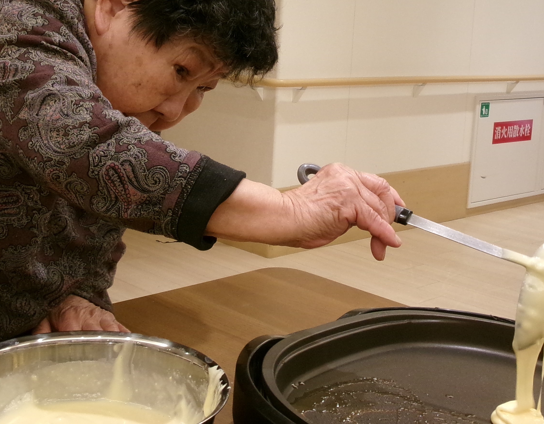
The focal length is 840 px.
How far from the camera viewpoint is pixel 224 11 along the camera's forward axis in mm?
1074

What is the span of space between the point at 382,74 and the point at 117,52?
12.1 ft

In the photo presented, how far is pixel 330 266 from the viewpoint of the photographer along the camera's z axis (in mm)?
4198

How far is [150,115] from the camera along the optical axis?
1.23 m

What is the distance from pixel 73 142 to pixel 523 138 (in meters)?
5.28

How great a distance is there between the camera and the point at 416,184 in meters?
5.05

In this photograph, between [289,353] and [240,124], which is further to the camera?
[240,124]

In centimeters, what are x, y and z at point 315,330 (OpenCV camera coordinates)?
(5, 15, 105)

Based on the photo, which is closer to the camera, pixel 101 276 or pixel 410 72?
pixel 101 276

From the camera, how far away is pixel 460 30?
507 cm

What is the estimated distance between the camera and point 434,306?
3.44 metres

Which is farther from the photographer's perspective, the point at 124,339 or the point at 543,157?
the point at 543,157

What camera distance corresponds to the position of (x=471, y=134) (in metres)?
5.35

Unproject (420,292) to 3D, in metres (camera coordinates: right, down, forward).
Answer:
(0.68, 0.37, 3.83)

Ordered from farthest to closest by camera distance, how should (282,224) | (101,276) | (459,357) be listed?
(101,276) > (459,357) > (282,224)

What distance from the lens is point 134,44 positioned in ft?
3.62

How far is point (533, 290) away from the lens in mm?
1037

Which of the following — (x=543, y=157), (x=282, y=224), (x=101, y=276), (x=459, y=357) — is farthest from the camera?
(x=543, y=157)

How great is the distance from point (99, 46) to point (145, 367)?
44cm

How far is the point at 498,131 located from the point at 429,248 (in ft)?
4.21

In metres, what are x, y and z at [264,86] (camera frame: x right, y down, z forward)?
(-0.04, -0.62, 4.11)

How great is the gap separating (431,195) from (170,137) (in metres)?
1.64

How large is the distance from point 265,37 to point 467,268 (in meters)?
3.35
